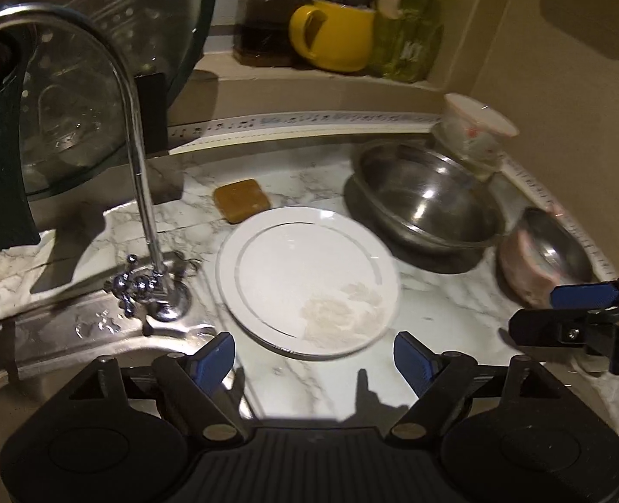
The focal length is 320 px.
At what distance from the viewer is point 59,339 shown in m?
0.21

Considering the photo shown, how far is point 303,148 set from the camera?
365 mm

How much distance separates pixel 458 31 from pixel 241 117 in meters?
0.33

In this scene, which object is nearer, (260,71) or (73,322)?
(73,322)

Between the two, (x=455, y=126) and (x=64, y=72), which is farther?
(x=455, y=126)

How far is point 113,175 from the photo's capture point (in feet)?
0.87

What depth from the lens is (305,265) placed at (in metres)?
0.29

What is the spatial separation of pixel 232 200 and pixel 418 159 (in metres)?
0.24

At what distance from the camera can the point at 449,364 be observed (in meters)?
0.09

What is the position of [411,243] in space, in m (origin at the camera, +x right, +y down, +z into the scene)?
(0.102, -0.008, 0.315)

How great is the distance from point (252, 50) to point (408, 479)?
1.158 feet

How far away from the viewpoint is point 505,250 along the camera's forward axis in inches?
12.46

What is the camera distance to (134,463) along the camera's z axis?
0.143ft

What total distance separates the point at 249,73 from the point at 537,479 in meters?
0.34

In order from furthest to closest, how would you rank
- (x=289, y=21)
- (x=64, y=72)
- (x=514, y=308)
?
(x=514, y=308), (x=289, y=21), (x=64, y=72)

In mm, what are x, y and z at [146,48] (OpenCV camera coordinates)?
(-126, -157, 190)

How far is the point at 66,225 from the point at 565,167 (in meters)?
0.61

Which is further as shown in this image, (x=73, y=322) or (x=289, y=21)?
(x=289, y=21)

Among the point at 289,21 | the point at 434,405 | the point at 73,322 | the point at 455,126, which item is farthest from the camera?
the point at 455,126

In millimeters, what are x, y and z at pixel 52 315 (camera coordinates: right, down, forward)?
(-228, 55, 217)

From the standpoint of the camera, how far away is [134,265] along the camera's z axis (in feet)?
0.68

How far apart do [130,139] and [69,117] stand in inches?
5.43

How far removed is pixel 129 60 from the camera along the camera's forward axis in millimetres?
191
